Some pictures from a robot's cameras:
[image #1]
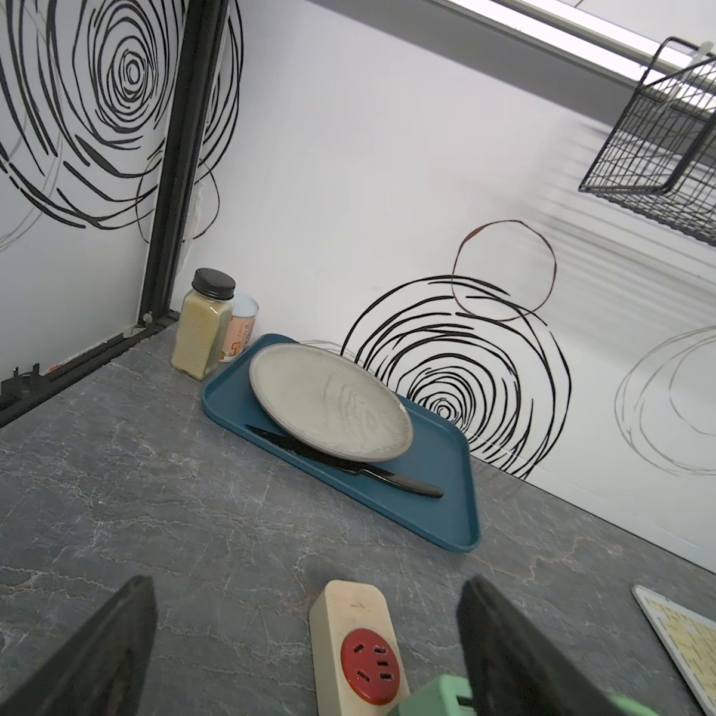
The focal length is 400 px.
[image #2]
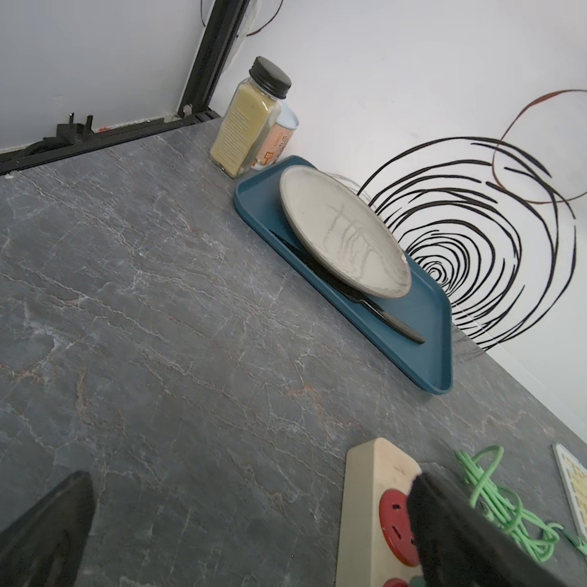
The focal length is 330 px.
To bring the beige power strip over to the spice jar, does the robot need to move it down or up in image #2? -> Up.
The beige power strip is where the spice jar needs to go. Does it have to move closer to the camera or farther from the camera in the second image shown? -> Closer.
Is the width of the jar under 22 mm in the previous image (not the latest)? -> No.
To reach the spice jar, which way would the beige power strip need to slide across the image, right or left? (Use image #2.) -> Left.
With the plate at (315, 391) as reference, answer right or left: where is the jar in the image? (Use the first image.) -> Left.
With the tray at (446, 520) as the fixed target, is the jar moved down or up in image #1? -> Down.
